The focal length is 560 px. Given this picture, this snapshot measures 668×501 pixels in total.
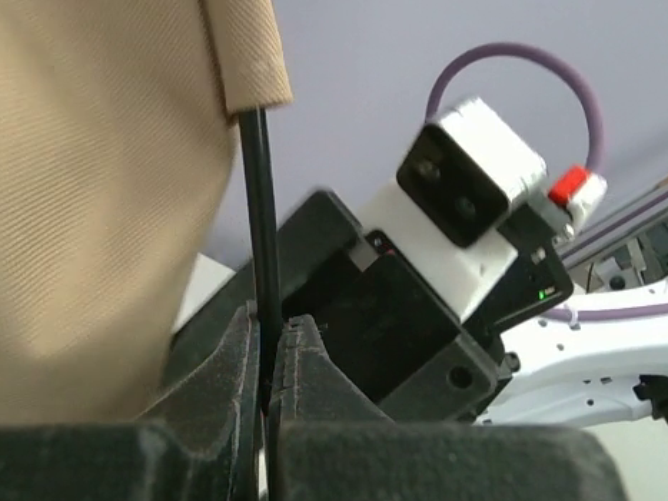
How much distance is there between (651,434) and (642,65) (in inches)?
76.41

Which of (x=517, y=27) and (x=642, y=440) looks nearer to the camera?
(x=517, y=27)

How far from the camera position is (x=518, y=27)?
55.3 cm

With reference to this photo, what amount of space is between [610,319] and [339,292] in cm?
26.4

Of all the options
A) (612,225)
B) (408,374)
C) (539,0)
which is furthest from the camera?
(612,225)

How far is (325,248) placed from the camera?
0.644 feet

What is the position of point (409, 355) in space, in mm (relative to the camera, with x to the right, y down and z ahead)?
(25, 35, 187)

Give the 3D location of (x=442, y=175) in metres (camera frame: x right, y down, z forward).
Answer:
(0.036, -0.025, 0.189)

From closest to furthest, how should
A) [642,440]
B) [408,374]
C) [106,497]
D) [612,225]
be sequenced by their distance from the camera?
[106,497]
[408,374]
[612,225]
[642,440]

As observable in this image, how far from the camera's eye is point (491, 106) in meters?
0.619

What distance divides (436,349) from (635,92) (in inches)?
22.76

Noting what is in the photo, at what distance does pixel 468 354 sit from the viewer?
18.6 cm

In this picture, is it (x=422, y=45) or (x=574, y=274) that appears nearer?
(x=422, y=45)

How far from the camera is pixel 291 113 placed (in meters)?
0.591

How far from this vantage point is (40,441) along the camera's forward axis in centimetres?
3.3

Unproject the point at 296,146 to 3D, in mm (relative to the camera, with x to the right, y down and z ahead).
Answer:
(-42, -116, 626)

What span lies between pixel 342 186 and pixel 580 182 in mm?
485

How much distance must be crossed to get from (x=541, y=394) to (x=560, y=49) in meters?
0.346

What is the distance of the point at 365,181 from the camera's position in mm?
673

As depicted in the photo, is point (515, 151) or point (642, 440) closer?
point (515, 151)

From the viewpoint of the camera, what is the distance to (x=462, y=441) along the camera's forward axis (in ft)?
0.111

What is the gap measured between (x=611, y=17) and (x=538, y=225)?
18.91 inches

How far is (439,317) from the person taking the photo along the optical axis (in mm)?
186
